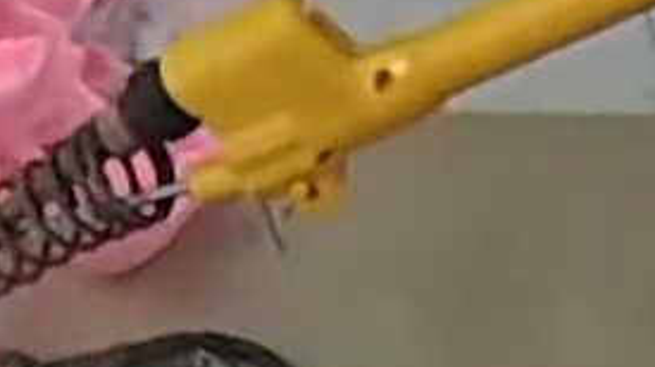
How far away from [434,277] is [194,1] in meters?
0.175

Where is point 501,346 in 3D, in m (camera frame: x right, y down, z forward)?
(0.050, 0.047, 0.491)

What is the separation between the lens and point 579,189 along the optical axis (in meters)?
0.506

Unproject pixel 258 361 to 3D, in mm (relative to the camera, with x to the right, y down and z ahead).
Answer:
(-20, 51, 489)

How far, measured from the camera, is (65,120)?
554 millimetres

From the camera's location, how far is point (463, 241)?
19.74 inches

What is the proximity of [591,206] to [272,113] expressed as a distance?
15.0 cm

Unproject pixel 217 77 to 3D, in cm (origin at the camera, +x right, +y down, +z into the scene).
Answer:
(-2.5, -2.4, 38.4)

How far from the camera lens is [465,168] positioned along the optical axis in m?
0.507

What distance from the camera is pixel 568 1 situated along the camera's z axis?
37.2 cm

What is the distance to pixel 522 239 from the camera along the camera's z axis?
502 mm

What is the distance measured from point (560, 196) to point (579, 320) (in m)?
0.038

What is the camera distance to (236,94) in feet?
1.261

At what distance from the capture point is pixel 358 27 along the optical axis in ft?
2.088

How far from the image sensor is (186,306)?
50.4cm

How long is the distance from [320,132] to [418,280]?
121mm
